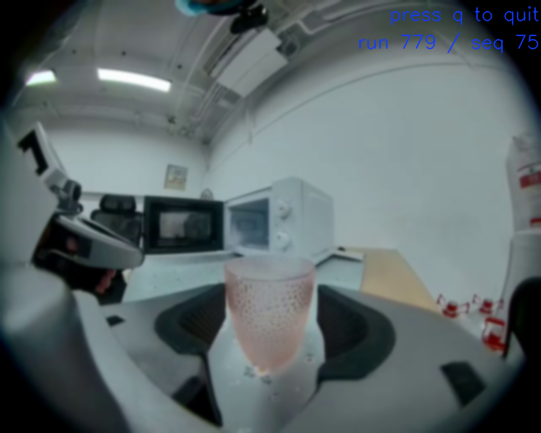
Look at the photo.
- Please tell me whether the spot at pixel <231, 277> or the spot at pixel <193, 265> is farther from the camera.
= spot at pixel <193, 265>
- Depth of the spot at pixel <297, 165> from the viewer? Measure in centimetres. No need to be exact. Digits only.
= 108
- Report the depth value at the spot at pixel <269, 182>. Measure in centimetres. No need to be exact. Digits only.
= 131
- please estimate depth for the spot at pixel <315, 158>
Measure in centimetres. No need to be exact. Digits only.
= 95
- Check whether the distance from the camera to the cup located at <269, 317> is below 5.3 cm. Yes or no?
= No.
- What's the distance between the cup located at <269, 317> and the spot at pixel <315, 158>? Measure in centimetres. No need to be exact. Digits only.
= 111
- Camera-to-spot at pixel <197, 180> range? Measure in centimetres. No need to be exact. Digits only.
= 253
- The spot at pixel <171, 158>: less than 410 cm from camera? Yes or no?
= Yes.
